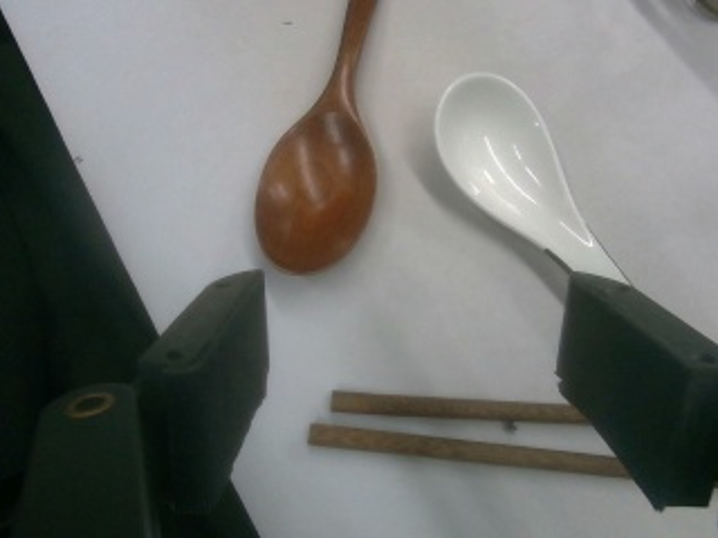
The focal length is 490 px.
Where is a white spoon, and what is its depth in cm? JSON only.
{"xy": [494, 142], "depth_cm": 17.7}
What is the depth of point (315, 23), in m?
0.206
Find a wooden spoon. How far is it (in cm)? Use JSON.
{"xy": [319, 175], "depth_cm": 16.7}
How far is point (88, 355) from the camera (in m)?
0.207
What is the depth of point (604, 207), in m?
0.187
